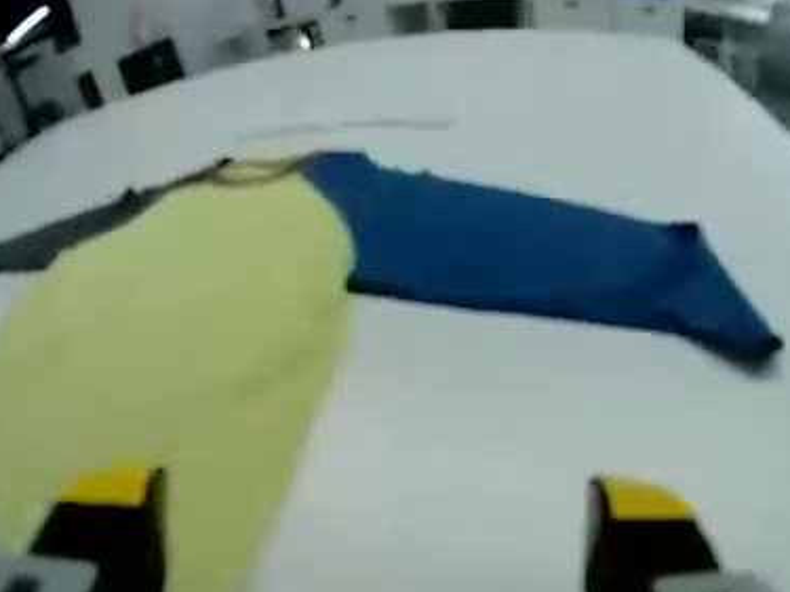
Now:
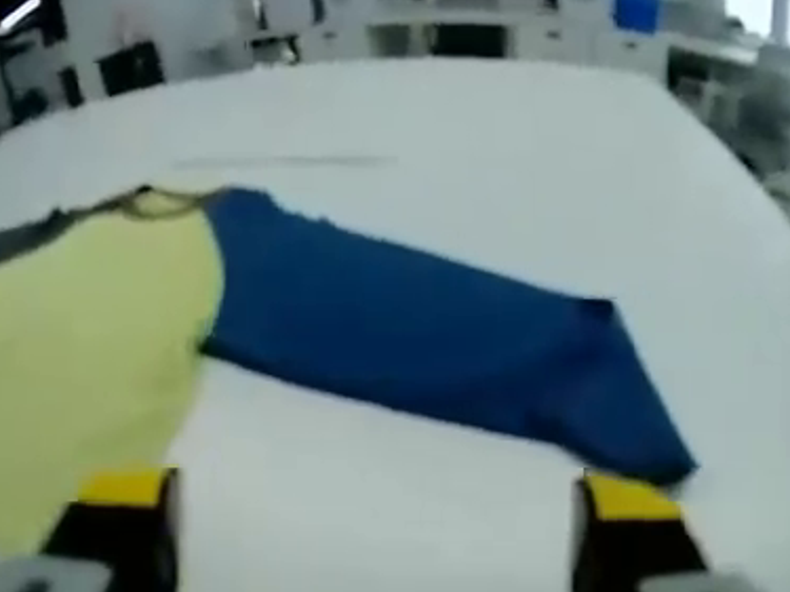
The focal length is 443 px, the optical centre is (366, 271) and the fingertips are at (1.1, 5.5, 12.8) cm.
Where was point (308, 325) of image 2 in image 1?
[445, 258]
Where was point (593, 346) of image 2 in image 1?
[686, 259]
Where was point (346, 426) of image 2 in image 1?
[500, 337]
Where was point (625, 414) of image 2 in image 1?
[720, 306]
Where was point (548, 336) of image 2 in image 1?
[648, 254]
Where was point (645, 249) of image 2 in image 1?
[708, 184]
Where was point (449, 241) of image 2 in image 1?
[544, 183]
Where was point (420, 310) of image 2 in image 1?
[538, 239]
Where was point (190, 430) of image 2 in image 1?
[350, 362]
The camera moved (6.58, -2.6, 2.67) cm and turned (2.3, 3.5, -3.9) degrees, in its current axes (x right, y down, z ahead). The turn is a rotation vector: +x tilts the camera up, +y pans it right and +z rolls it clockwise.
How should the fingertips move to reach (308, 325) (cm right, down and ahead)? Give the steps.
In image 1: (445, 258)
Lens distortion: small
Without the rotation = (445, 258) rotated by (-2.3, -3.5, 3.9) degrees = (417, 280)
Disparity in x = 417 - 308 = 109 px
Pixels from centre = 417 - 366 = 51 px
Depth = (focal length * move right - pixels from centre * move ahead) / disparity = (443 * 6.58 - 51 * 2.67) / 109 = (2914.94 - 136.17) / 109 = 2778.77 / 109 = 25.5 cm
Right of the camera = (x - centre x) * depth / focal length = (308 - 366) * 25.5 / 443 = -3.3 cm
Down from the camera = (y - centre y) * depth / focal length = (325 - 271) * 25.5 / 443 = 3.1 cm
From the fingertips = (right, down, depth) - fingertips = (-3.3, 3.1, 25.5) - (1.1, 5.5, 12.8) = (-4.4, -2.4, 12.7) cm
Between the fingers? no
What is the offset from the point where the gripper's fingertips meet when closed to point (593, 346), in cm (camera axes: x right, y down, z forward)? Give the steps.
In image 1: (686, 259)
Lens distortion: too large to triangulate
Depth ≈ 21.4 cm
Right of the camera ≈ 12.2 cm
Down from the camera ≈ 4.0 cm
From the fingertips = (right, down, depth) - fingertips = (12.2, 4.0, 21.4) - (1.1, 5.5, 12.8) = (11.1, -1.5, 8.6) cm
Between the fingers? no
